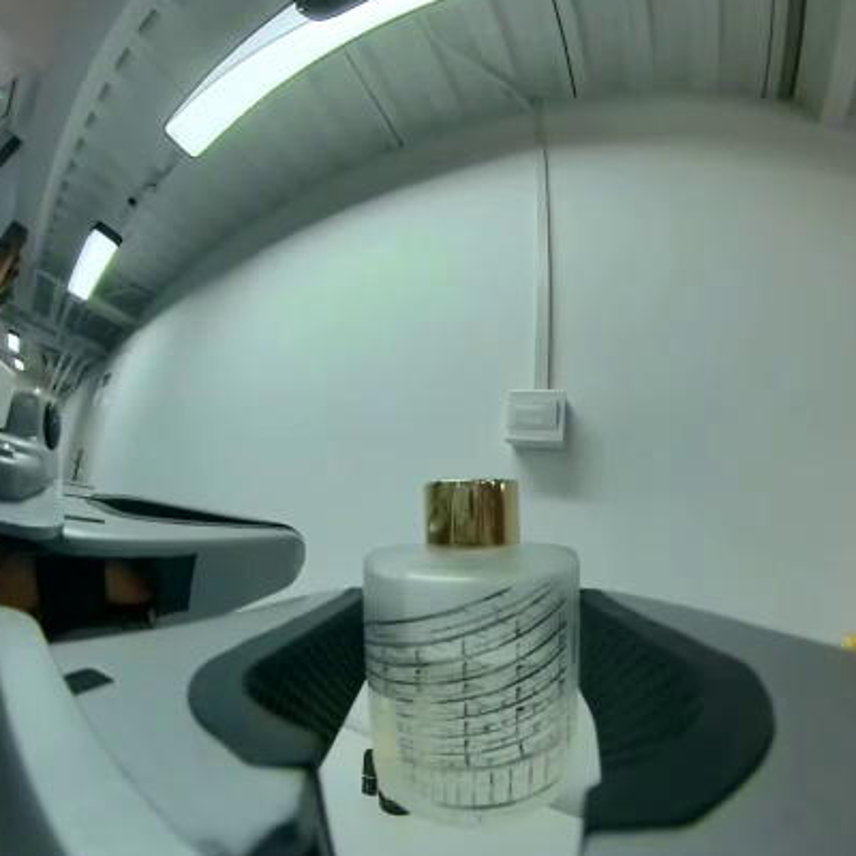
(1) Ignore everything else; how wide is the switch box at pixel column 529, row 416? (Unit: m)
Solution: Roughly 0.088 metres
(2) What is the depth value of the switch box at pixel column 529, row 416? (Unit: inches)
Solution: Roughly 19.3 inches
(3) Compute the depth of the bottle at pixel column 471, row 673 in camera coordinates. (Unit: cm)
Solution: Roughly 6.4 centimetres
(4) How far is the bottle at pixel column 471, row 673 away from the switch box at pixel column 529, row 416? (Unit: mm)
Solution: Roughly 443 millimetres
